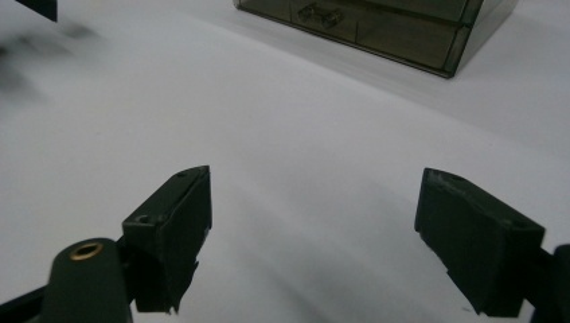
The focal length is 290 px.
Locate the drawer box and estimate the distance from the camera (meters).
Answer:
(377, 27), 0.218 meters

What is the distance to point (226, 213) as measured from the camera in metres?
0.15

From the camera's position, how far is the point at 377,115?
0.19 meters

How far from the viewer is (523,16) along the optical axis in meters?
0.25

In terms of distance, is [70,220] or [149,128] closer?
[70,220]

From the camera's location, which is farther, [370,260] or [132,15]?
[132,15]

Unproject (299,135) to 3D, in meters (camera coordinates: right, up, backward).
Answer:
(0.009, 0.016, -0.182)

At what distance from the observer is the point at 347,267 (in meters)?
0.13

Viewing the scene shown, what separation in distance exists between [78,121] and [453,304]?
0.25m

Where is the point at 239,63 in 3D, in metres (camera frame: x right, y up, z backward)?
(-0.037, 0.081, -0.242)

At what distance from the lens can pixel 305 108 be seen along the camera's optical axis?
19.8cm

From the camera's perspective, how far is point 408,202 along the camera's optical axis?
14.5cm

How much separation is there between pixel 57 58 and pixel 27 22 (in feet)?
0.43

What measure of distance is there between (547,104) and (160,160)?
243 millimetres

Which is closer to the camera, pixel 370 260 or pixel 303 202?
pixel 370 260

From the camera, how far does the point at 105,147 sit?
192 mm

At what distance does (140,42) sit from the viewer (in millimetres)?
288

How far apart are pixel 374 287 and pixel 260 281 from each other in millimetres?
48
